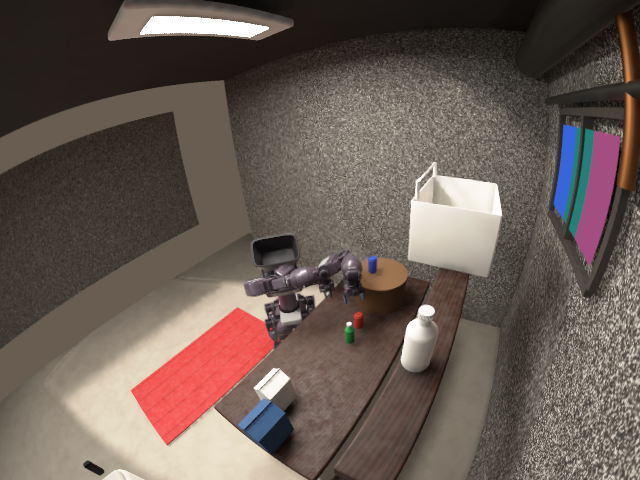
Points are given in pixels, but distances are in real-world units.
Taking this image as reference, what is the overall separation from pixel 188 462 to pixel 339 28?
12.630ft

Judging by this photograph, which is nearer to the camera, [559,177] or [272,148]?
[559,177]

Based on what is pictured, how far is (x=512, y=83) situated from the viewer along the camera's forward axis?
137.4 centimetres

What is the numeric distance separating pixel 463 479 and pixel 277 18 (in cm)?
326.2

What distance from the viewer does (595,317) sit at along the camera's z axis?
1.763 feet

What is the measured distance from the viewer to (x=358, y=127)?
7.767 feet

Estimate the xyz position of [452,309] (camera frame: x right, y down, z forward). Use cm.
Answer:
(49.6, 26.0, 85.4)

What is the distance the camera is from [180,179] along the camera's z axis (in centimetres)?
555.6

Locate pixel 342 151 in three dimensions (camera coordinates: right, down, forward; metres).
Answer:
(0.237, -0.931, 2.594)

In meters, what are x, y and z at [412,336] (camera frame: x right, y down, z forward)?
(0.238, 0.249, 0.603)

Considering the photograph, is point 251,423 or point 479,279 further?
point 479,279

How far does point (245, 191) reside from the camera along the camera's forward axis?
3.801 meters

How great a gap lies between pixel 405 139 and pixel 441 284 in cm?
163.9

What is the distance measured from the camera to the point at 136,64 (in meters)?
1.358

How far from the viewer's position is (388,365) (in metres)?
1.303

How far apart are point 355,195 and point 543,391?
2.442m

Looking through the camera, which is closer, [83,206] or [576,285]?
[576,285]

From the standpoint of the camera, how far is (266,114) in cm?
291.9

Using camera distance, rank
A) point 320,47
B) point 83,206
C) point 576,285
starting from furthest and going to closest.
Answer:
1. point 83,206
2. point 320,47
3. point 576,285

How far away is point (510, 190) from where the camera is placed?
1.781 m

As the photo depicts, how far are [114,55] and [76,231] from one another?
4552 mm

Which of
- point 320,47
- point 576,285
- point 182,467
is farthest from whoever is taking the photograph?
point 320,47

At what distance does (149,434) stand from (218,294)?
2242mm
